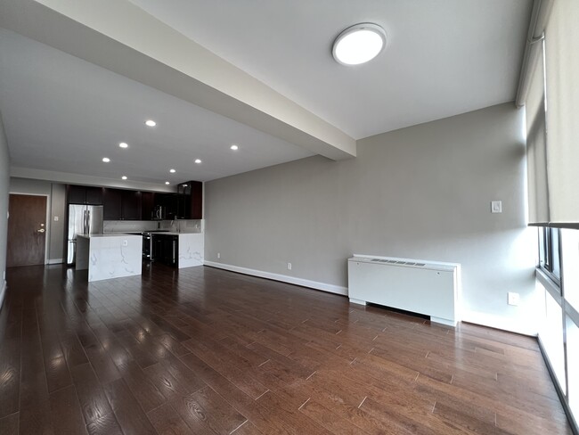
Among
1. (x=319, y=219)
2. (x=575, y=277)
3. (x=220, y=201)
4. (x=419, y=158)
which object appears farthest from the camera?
(x=220, y=201)

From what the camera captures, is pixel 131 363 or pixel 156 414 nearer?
pixel 156 414

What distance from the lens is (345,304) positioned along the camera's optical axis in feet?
11.0

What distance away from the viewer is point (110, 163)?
15.3 ft

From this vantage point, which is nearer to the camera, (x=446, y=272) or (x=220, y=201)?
(x=446, y=272)

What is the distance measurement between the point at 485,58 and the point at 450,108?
2.76 ft

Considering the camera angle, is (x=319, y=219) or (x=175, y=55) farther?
(x=319, y=219)

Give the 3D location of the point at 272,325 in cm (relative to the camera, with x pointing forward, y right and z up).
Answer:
(267, -20, -122)

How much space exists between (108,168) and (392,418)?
6.18 meters

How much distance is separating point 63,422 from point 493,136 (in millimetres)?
4240

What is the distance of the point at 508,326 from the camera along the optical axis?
2.48 meters

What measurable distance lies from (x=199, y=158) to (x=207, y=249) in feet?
9.74

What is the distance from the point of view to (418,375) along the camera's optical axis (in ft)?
5.85

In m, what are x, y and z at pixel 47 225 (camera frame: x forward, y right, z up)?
(6.50, -6.66, -0.23)

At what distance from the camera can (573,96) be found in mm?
1097

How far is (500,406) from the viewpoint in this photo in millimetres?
1480

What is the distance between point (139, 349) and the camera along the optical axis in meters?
2.12

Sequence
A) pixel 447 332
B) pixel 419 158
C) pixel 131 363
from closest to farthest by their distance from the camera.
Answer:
pixel 131 363, pixel 447 332, pixel 419 158

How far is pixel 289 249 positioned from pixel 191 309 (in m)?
2.02

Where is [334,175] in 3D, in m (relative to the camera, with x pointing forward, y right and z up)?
(3.90, 0.74, 0.70)

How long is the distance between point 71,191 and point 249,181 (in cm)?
506

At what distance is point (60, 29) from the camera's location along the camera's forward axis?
1.25 meters

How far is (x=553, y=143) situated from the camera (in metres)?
1.41
